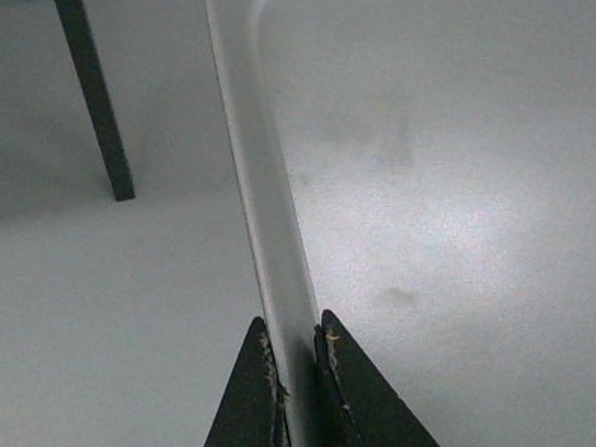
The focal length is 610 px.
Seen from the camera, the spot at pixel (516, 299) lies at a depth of 10.9 centimetres.
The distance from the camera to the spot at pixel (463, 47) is 13.3 centimetres.
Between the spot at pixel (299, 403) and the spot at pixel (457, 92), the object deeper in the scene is the spot at pixel (457, 92).
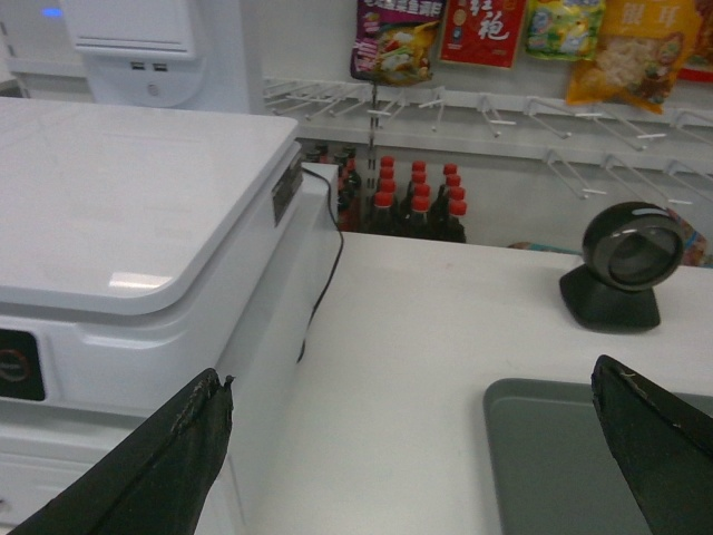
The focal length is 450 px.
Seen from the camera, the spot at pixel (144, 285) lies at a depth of 20.0 centimetres.
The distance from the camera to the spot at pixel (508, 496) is 32.9 centimetres.
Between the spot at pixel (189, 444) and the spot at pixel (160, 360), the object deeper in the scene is the spot at pixel (160, 360).
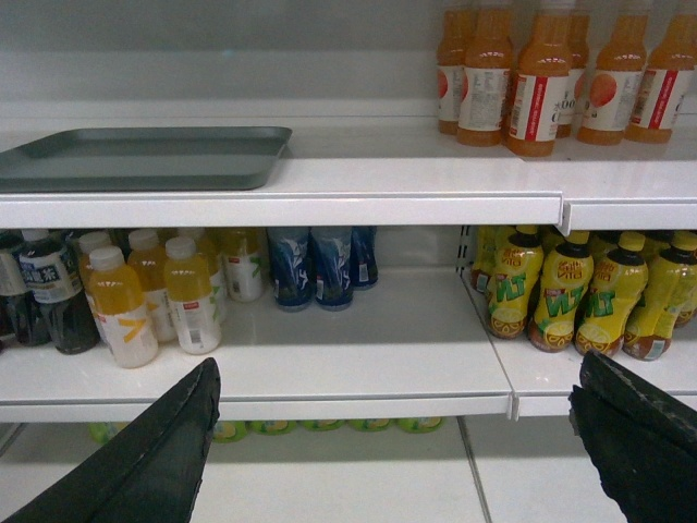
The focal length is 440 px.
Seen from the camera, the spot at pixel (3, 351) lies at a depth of 71.2 centimetres.
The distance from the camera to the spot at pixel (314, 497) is 77.3 centimetres.
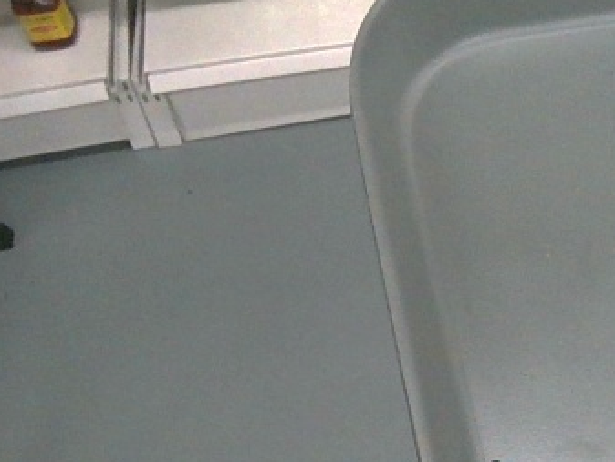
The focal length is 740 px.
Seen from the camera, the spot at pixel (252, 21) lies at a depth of 123.6 centimetres.
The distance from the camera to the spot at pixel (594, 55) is 14.4 centimetres.
